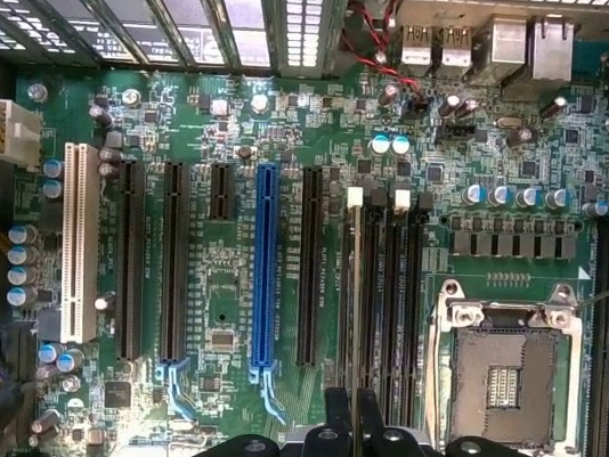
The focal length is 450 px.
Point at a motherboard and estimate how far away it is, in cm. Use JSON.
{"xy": [242, 245], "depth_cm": 20.8}
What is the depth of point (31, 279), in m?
0.199
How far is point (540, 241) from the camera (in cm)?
20.9
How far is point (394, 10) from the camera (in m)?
0.177
